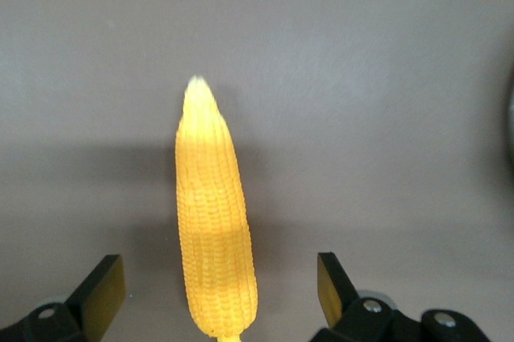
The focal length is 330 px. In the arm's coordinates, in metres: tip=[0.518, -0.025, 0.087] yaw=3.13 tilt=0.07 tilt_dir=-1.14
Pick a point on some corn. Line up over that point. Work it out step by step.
Corn: pixel (213, 227)
Spot straight below the gripper: (228, 227)
Gap right in the image ~ -0.009 m
Gap up in the image ~ 0.001 m
Image right, in the arm's axes = (cos(yaw), sin(yaw)) = (cos(3.13), sin(3.13)) = (-1.000, 0.012)
Image up, in the arm's axes = (-sin(yaw), cos(yaw)) = (-0.012, -1.000)
Move = gap right * image right + gap up * image up = -0.009 * (-1.000, 0.012) + 0.001 * (-0.012, -1.000) = (0.009, -0.001) m
Target = tip + move = (0.518, -0.025) + (0.009, -0.001) = (0.527, -0.026) m
Length of the move = sqrt(0.009**2 + (-0.001)**2) = 0.009 m
Already lined up (within 0.02 m)? 0.009 < 0.02, so yes
